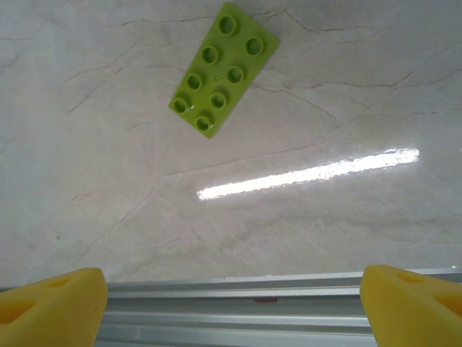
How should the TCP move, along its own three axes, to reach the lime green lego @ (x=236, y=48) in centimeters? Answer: Move 0.2 centimeters right, 6.7 centimeters up and 8.3 centimeters forward.
